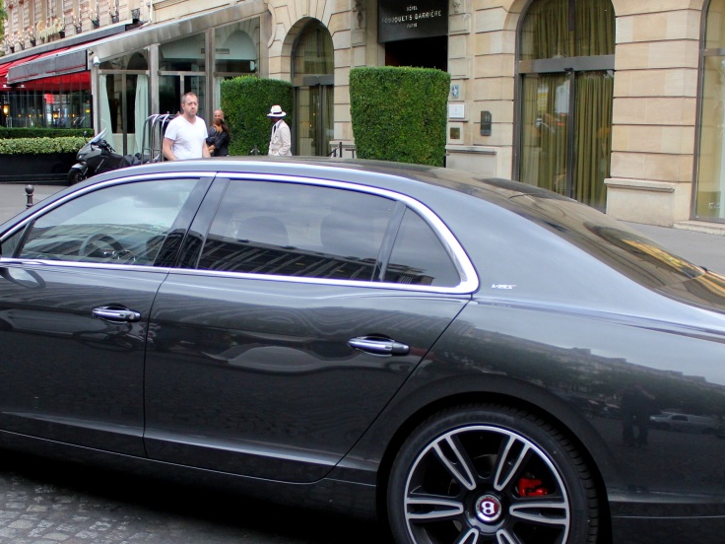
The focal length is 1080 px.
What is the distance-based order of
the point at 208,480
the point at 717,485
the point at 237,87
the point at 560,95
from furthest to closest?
the point at 237,87 → the point at 560,95 → the point at 208,480 → the point at 717,485

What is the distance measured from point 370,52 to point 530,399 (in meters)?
19.8

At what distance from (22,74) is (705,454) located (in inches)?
1270

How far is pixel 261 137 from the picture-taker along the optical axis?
2378cm

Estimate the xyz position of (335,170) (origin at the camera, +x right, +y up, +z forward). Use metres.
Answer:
(-0.11, 0.40, 4.30)

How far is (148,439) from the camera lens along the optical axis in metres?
4.30

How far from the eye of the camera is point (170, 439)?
425cm

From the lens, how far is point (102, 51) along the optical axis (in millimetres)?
26542

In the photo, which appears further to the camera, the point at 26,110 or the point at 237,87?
the point at 26,110

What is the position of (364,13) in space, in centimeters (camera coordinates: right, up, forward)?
(4, 532, 2254)

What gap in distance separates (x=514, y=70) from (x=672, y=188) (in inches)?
171

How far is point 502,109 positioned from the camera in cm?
1884

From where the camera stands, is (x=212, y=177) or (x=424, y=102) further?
(x=424, y=102)

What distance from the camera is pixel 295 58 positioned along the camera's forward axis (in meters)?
26.1

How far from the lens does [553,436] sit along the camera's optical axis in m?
3.58

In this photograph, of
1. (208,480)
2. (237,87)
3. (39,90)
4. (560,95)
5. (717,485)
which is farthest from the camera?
(39,90)

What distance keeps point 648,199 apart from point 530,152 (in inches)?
129

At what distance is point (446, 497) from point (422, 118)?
14.7 metres

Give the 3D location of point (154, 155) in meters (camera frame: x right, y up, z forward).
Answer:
(-4.24, 2.37, 21.93)

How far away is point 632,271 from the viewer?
385 centimetres

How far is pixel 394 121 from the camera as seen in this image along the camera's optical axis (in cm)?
1782

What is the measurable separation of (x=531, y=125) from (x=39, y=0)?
128 feet

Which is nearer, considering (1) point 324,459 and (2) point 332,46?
(1) point 324,459
